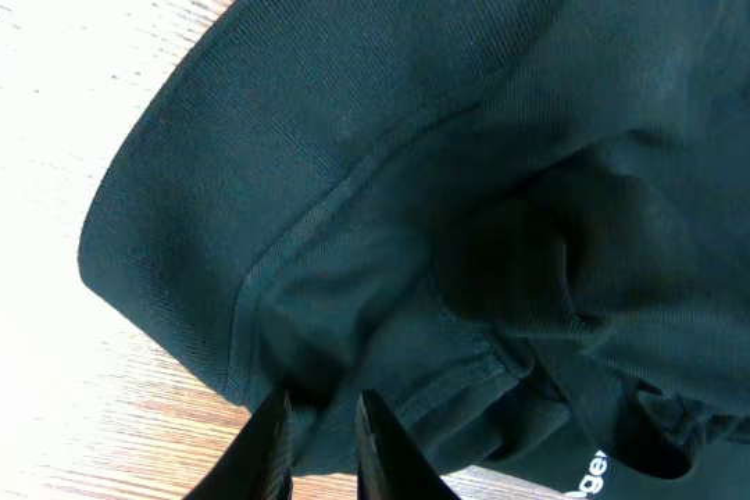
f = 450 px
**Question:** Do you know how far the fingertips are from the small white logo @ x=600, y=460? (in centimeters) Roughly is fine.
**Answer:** Around 14 cm, I'd say.

